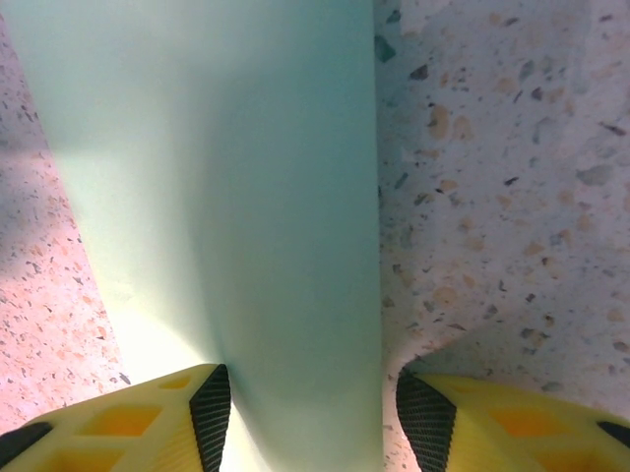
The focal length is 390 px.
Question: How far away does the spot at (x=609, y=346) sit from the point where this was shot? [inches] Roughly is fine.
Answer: About 3 inches

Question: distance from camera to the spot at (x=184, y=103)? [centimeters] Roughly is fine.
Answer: About 8 centimeters

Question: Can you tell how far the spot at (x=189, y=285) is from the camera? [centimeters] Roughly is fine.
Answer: About 10 centimeters

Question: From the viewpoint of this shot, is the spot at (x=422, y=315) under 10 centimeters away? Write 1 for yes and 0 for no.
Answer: 1

